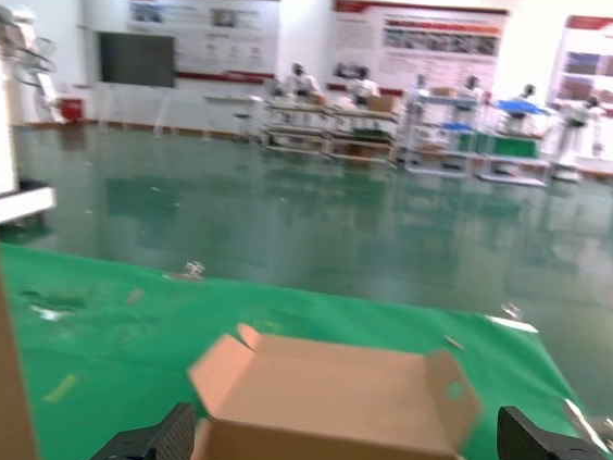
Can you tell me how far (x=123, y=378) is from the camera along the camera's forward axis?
48.1cm

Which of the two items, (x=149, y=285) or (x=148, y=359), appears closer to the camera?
(x=148, y=359)

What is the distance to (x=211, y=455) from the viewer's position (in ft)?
1.252

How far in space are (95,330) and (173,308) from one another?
113 millimetres

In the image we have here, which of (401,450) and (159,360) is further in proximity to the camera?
(159,360)

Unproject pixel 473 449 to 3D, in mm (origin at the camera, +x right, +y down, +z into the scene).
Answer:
(164, 215, 407)

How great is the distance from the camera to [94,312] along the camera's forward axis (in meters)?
0.616

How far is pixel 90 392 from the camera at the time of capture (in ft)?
1.499

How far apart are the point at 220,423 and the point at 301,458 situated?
0.260 feet

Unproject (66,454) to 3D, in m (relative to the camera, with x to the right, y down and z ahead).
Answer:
(-0.212, 0.198, 0.378)

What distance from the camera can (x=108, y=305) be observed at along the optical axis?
641 millimetres

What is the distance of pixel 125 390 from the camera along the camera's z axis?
0.464 meters

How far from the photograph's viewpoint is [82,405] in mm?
437

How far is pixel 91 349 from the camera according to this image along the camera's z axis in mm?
530

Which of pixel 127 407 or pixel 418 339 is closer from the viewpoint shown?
pixel 127 407

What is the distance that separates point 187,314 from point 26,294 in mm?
248

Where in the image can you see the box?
[329, 399]

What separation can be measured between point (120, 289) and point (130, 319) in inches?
4.01
